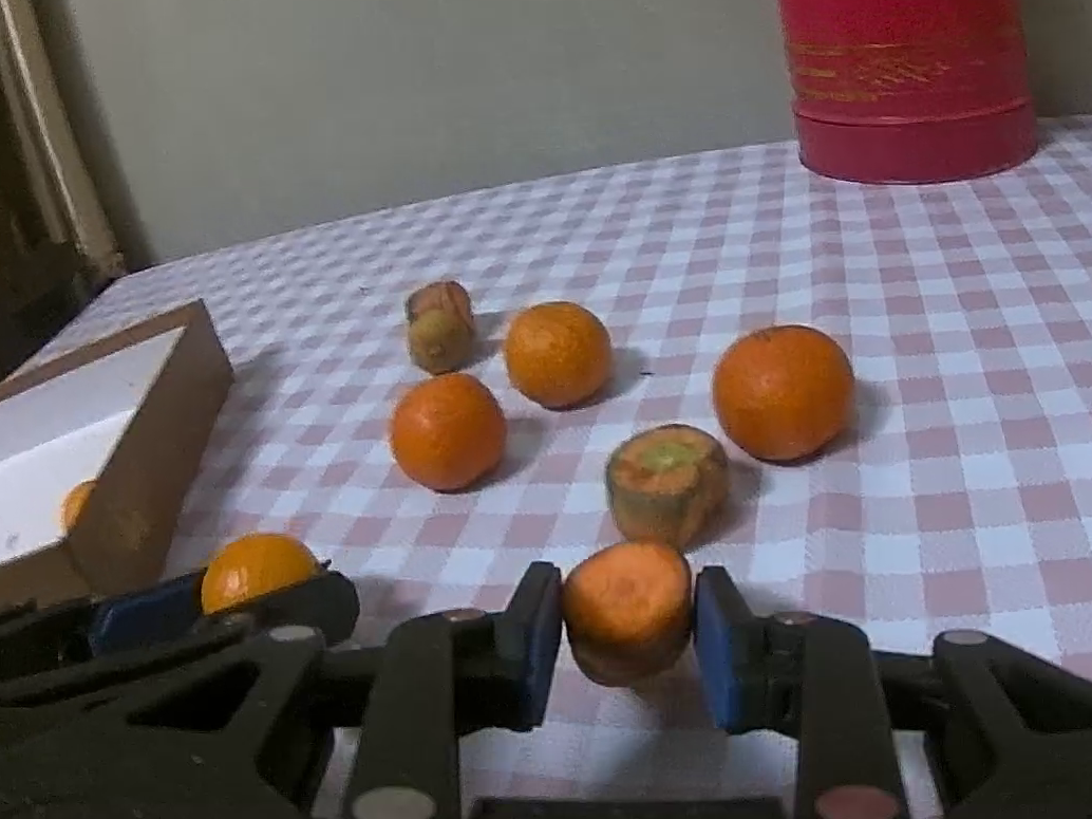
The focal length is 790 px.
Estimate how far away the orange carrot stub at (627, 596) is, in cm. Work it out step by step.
Actual size: about 2.5 cm
Edges: (627, 542), (627, 687)
Size in pixels = 687 - 542 = 145 px
Distance from the camera = focal length * actual size / size in pixels = 790 * 2.5 / 145 = 13.6 cm
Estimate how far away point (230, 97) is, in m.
0.615
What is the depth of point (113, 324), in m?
0.542
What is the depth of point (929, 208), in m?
0.364
